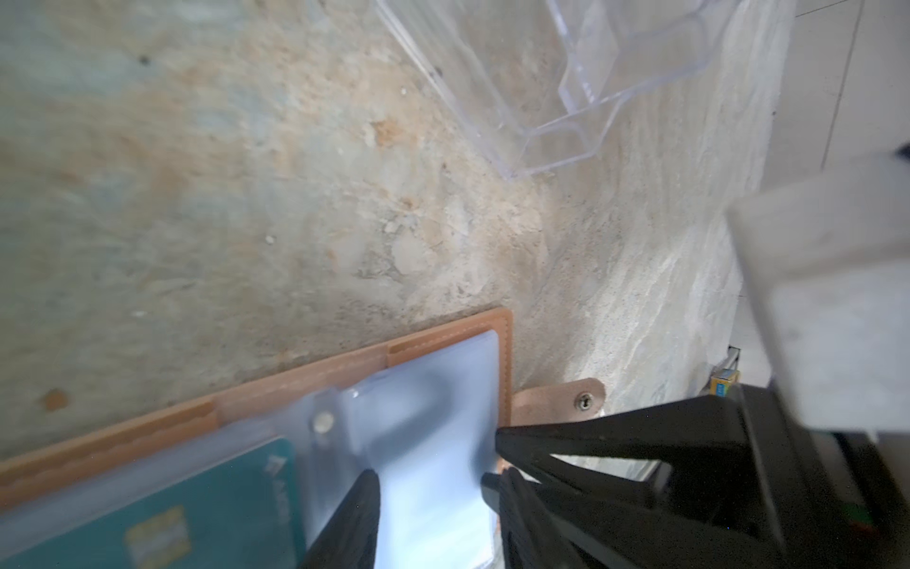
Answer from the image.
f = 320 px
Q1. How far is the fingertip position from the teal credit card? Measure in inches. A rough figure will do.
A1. 2 inches, roughly.

